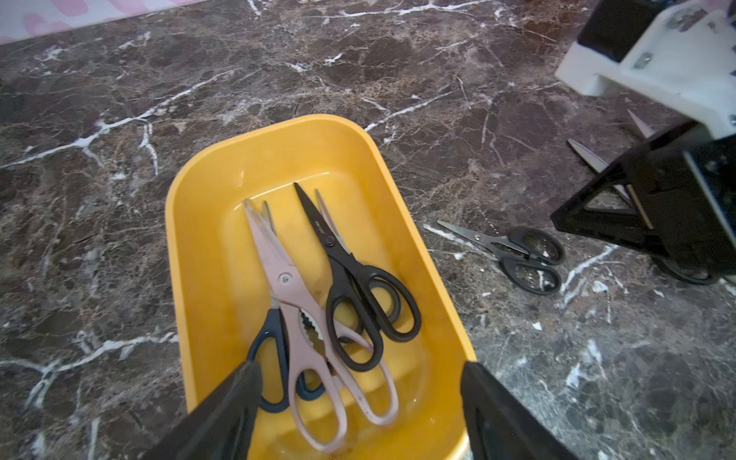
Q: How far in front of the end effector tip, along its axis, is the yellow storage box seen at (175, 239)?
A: around 91 millimetres
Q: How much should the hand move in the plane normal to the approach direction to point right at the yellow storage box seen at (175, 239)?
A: 126 millimetres left, 3 millimetres up
